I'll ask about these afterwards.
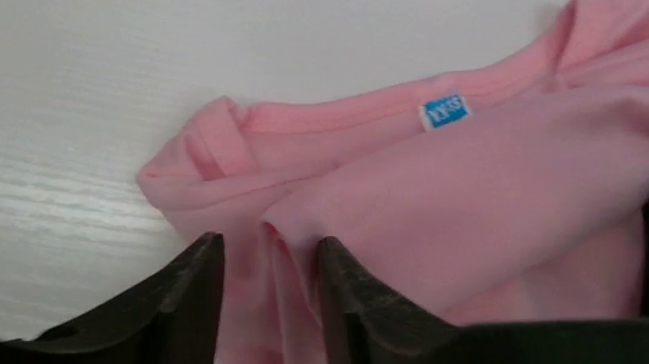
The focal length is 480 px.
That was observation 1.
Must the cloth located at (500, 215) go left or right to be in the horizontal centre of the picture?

Left.

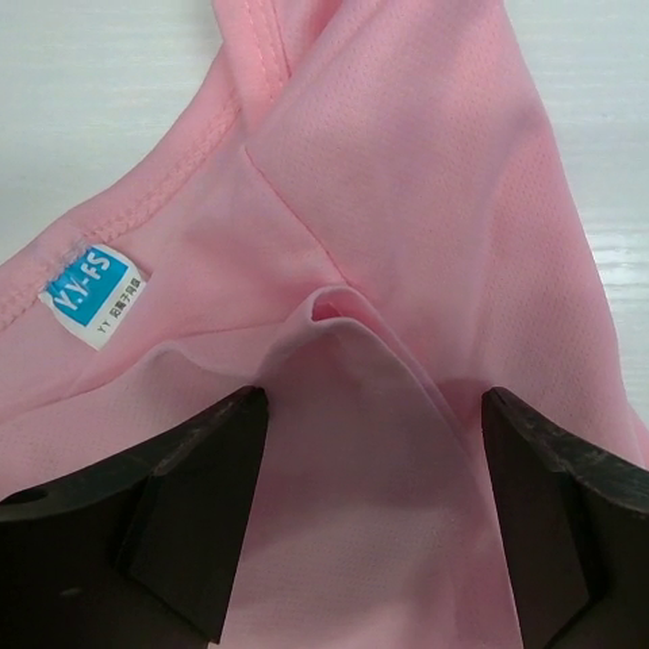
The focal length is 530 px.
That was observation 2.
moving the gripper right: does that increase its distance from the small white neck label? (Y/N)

Y.

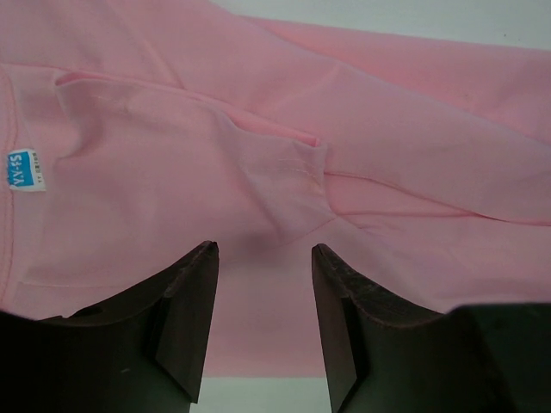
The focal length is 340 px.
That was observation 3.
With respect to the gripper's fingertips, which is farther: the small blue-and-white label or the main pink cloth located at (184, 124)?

The small blue-and-white label.

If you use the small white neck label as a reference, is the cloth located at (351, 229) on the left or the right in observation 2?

Right.

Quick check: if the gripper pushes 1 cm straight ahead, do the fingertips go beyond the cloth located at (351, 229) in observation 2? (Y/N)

N.

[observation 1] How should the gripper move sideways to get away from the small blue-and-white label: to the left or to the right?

Left.

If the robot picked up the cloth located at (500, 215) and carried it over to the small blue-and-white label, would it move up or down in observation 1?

Up.

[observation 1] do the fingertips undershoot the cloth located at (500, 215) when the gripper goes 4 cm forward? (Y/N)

N.

